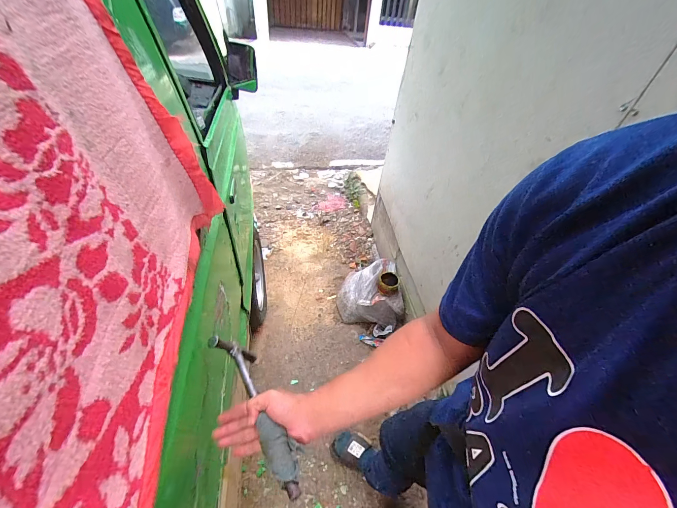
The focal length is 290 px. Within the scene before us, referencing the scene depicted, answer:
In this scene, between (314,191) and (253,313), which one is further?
(314,191)

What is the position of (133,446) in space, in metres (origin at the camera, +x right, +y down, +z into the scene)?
(-0.189, 0.177, 0.267)

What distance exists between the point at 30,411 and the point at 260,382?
1.17m

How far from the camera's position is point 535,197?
23.6 centimetres

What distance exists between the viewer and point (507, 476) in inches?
9.92

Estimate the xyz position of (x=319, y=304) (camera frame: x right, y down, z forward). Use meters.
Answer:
(-0.107, 0.283, 1.618)

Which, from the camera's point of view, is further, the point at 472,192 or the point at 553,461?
the point at 472,192

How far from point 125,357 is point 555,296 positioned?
37.4 centimetres

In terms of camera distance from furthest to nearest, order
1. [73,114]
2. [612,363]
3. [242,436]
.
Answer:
[242,436]
[73,114]
[612,363]

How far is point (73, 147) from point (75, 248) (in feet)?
0.30

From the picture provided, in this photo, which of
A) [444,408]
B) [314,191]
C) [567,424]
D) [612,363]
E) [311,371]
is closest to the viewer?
[612,363]

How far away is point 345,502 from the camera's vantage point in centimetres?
100.1

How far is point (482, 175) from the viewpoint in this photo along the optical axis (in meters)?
0.85

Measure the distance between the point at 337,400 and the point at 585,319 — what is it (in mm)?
313

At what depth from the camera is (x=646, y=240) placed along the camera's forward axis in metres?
0.17

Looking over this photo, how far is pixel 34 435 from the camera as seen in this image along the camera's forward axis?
7.29 inches

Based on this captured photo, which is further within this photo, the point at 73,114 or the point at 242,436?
the point at 242,436

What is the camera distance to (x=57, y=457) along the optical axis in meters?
0.20

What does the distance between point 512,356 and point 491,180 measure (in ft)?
2.34

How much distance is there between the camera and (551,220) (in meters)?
0.22

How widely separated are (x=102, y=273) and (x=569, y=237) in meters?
0.39

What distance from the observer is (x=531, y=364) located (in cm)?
24.1

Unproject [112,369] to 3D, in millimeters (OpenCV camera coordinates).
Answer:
(-200, 102, 257)
